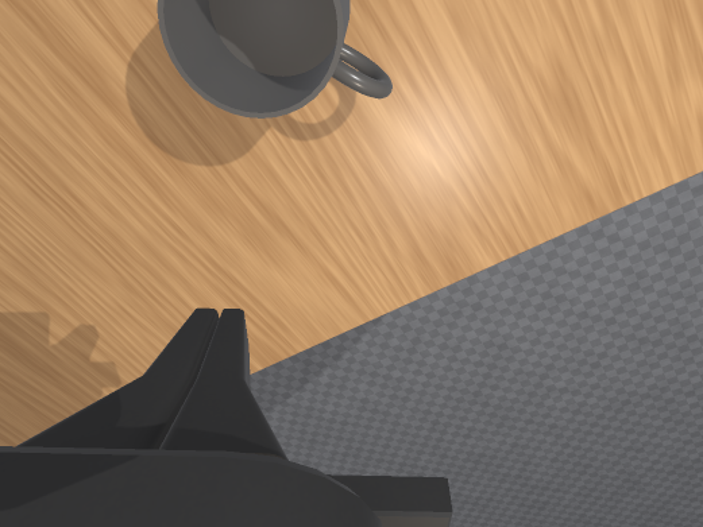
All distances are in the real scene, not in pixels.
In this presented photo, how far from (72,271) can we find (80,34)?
0.206 metres

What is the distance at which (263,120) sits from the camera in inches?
13.85

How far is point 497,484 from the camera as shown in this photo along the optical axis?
74.04 inches

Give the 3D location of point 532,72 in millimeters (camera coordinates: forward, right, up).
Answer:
(326, 121, 128)

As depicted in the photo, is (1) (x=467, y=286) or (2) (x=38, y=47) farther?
(1) (x=467, y=286)

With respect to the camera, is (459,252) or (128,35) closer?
(128,35)

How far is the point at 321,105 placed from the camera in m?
0.344

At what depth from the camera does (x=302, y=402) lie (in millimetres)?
1660

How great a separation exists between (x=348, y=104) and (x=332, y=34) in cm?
4.8

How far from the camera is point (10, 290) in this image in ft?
1.480

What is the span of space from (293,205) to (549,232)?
8.09 inches

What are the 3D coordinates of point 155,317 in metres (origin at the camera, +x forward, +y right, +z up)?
(0.463, -0.182, -0.050)

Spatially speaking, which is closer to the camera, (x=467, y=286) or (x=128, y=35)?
(x=128, y=35)

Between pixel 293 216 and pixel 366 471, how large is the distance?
1676mm

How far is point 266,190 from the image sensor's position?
0.384m

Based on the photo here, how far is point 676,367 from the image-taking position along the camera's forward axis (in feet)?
4.939

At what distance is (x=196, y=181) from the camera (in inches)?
15.01
